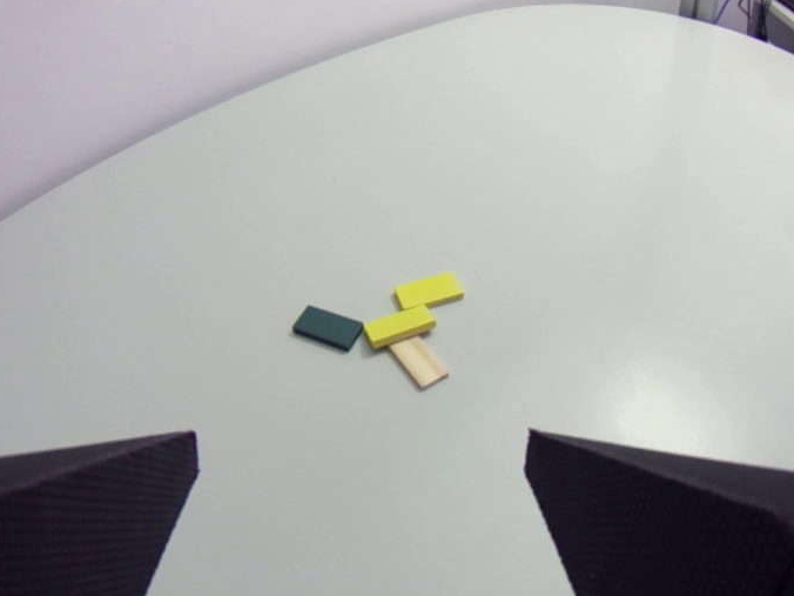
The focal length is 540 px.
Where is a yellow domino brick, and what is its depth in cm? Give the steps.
Location: (398, 326)
Opposite edges: (368, 337), (430, 314)
Span in pixels = √((430 − 368)² + (337 − 314)²) = 66 px
Actual span ≈ 4.2 cm
Depth = focal length × actual span / span in pixels = 540 × 4.2 / 66 = 34.4 cm
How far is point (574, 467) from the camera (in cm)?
8.8
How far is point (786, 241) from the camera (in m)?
0.347
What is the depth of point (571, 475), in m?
0.089
